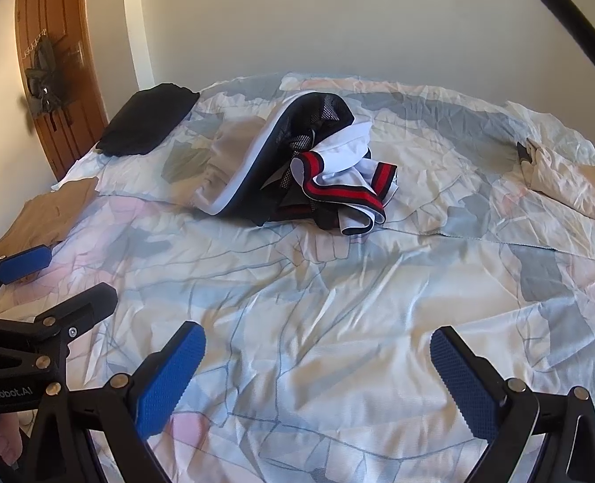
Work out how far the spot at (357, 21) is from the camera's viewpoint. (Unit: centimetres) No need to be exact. From where the picture was taken, the spot at (357, 21) is about 71cm away.
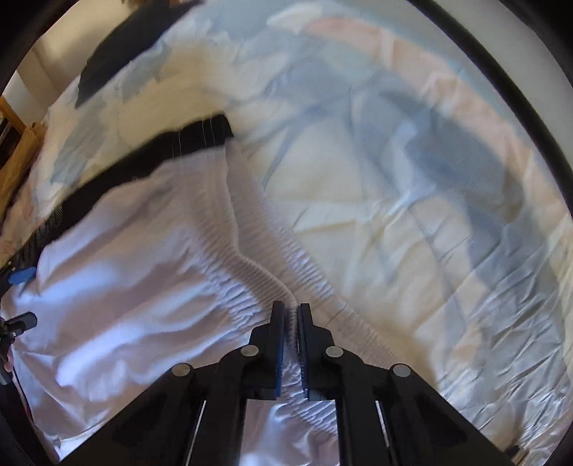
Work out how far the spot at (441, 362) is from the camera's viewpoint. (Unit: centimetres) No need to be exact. From where the picture was taken, the spot at (441, 362) is about 13cm away.
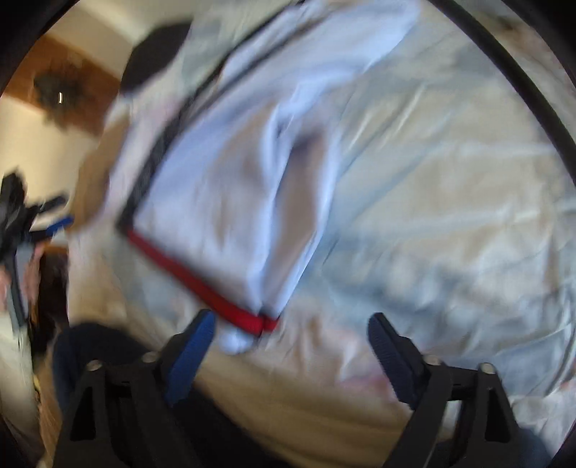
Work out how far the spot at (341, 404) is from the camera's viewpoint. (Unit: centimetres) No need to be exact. From where the picture was taken, the spot at (341, 404) is about 19cm away.
